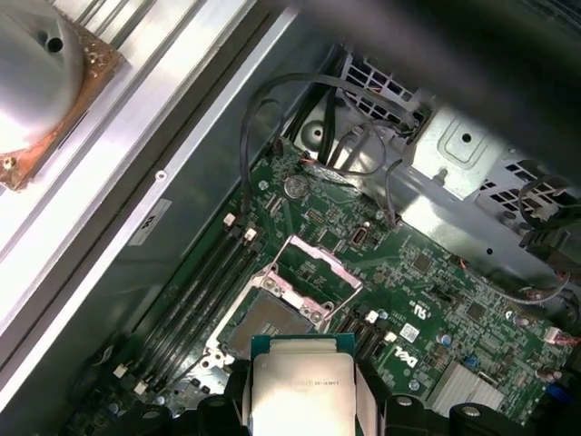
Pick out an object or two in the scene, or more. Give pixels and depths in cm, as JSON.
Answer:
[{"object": "cpu cover", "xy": [327, 259], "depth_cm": 24.1}]

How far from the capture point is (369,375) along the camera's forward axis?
0.129m

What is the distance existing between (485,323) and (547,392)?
7.2cm

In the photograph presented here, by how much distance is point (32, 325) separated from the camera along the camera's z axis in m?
0.145

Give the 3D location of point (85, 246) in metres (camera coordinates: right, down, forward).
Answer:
(-0.085, 0.010, 0.148)

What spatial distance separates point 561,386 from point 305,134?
297mm

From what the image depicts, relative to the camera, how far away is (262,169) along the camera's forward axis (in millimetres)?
307

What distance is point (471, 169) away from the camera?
22.3 centimetres

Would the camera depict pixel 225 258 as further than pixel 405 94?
Yes

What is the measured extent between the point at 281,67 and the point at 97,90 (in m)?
0.204

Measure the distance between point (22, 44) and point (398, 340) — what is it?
0.373m

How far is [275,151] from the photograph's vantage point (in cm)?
28.8

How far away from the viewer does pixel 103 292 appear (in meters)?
0.198

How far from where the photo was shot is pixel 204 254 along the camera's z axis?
295 mm

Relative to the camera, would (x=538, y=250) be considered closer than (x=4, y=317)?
Yes

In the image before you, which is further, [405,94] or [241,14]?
[241,14]

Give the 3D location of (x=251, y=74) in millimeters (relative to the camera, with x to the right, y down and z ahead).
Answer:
(-18, -66, 160)

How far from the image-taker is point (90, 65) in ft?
1.058
